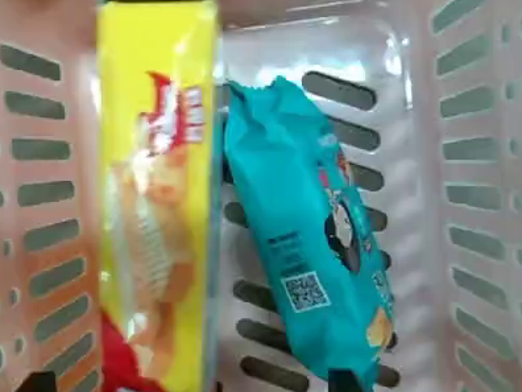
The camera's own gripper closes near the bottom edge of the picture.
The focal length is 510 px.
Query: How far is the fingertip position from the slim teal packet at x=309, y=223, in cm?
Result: Distance is 6.6 cm.
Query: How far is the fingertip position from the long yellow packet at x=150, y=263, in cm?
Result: Distance is 4.1 cm.
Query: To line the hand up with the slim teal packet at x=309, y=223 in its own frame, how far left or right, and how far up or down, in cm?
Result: It's 3.9 cm right and 4.2 cm up.
